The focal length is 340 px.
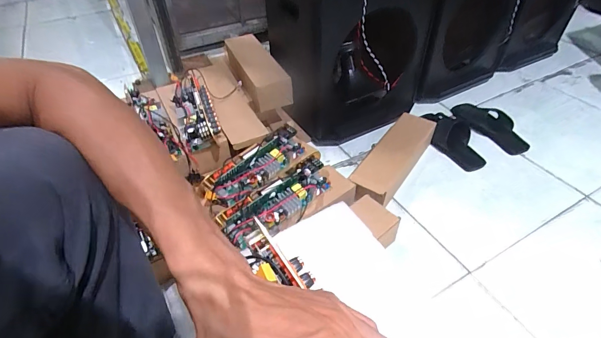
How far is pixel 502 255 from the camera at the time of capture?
704 mm

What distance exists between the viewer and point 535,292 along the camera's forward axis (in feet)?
2.135

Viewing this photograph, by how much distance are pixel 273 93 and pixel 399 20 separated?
35.3 centimetres

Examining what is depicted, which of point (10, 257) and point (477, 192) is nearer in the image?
point (10, 257)

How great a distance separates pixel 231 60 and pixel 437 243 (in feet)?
2.371

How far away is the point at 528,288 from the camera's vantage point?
65.4cm

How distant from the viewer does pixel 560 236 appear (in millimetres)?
737

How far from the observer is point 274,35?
1251 millimetres

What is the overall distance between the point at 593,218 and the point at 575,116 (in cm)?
40.8

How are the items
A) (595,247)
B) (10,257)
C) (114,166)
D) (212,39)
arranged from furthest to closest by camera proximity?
(212,39), (595,247), (114,166), (10,257)

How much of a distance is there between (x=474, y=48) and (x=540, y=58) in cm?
29.2

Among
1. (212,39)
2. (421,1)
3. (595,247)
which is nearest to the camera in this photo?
(595,247)

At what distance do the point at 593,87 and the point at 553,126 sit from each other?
349mm

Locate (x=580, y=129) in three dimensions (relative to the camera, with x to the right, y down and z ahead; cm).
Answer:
(80.2, -11.4, 98.0)

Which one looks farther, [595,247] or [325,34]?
[325,34]

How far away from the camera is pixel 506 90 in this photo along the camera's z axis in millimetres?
1137

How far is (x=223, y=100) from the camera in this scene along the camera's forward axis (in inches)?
33.62

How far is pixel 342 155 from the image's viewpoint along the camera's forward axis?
3.056 feet

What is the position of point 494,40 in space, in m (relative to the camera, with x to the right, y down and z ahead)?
(0.617, -0.408, 1.089)

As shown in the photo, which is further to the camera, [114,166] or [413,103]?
[413,103]

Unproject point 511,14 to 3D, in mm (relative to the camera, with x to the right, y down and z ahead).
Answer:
(620, -455, 1005)

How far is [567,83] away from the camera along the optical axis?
1.172 meters

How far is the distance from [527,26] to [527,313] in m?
1.130
